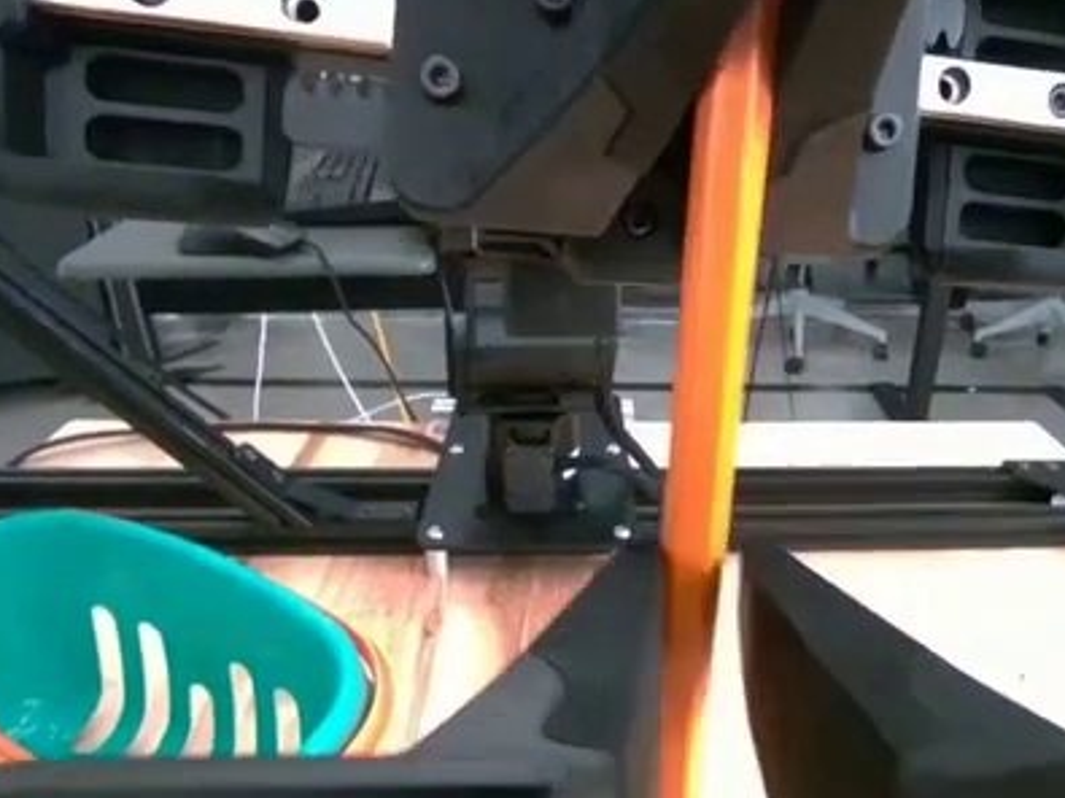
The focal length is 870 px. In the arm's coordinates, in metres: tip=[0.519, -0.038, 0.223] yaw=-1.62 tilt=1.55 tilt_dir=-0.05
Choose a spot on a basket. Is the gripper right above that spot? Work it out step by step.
Basket: pixel (60, 624)
Spot straight below the gripper: (711, 575)
Gap right in the image ≈ -0.239 m
Gap up in the image ≈ 0.209 m, ignoring height (the point only appears below the landing spot because of the viewpoint)
Image right, in the arm's axes = (cos(yaw), sin(yaw)) = (cos(-1.62), sin(-1.62)) = (-0.049, -0.999)
Image up, in the arm's axes = (-sin(yaw), cos(yaw)) = (0.999, -0.049)
Move = gap right · image right + gap up · image up = -0.239 · (-0.049, -0.999) + 0.209 · (0.999, -0.049) = (0.221, 0.229) m
Goal = tip + move = (0.519, -0.038) + (0.221, 0.229) = (0.740, 0.191) m
Distance to move = √(0.221² + 0.229²) = 0.318 m
Lined up (within 0.02 m)? 0.318 ≥ 0.02, so no
